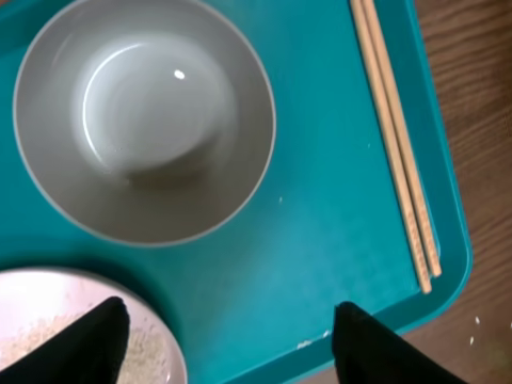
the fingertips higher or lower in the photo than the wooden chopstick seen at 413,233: lower
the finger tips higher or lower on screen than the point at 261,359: higher
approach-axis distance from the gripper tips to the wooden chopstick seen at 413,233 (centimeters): 14.1
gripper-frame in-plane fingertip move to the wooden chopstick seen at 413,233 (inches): 5.2 to the right, then 2.5 down
